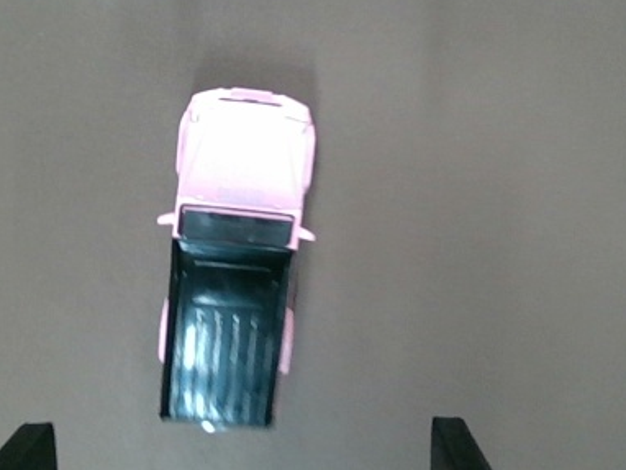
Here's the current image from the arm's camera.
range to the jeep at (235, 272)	22.7cm
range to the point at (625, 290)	28.8cm
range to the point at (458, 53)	25.4cm
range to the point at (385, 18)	24.8cm
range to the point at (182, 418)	23.8cm
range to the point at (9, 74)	24.3cm
